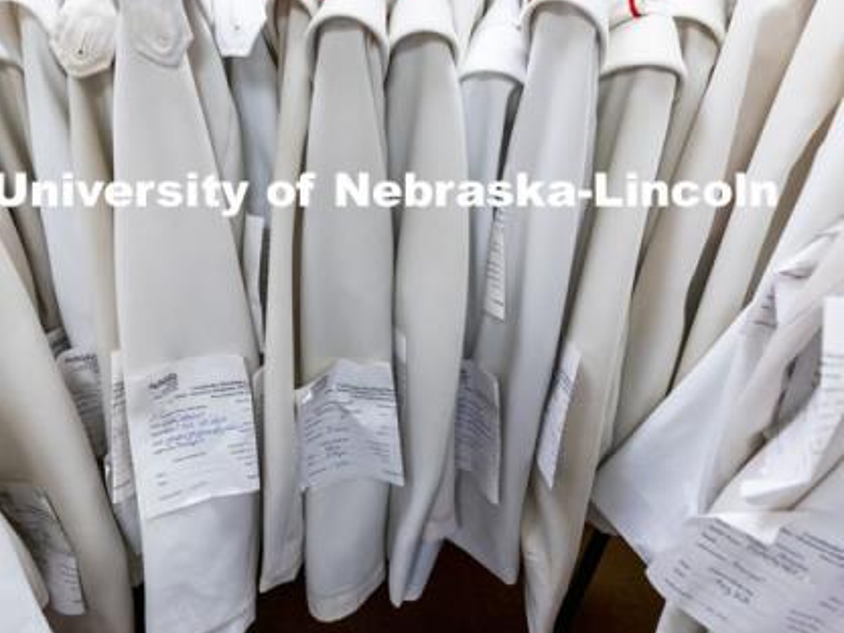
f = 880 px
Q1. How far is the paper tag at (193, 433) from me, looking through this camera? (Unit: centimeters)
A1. ~71 centimeters

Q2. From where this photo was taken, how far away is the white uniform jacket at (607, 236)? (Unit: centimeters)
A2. ~67 centimeters

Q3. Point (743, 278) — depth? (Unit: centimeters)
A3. ~66 centimeters

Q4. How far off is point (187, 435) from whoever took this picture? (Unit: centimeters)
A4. ~71 centimeters

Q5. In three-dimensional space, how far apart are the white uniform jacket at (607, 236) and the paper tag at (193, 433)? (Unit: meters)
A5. ~0.36 meters

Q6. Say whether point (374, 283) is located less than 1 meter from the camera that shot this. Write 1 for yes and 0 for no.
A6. 1

